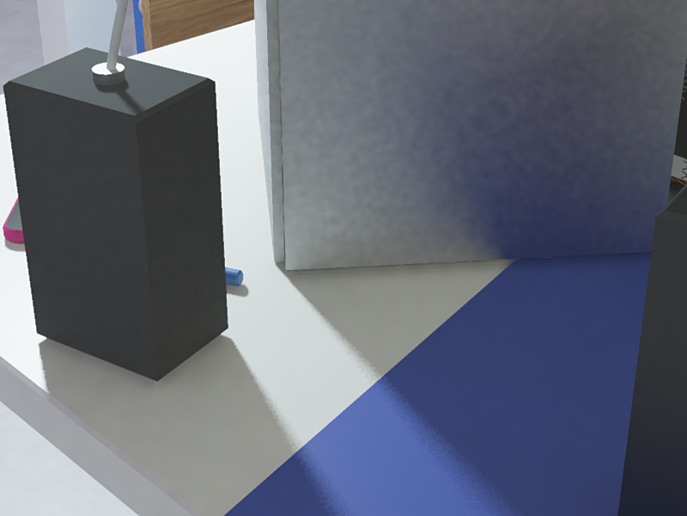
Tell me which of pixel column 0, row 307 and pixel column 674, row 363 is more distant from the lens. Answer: pixel column 0, row 307
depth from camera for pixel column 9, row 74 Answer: 295.8 cm
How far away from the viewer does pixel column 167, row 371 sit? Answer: 60.2 cm
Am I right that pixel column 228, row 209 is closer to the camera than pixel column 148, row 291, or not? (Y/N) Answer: N
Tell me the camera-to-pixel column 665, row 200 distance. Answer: 68.6 cm
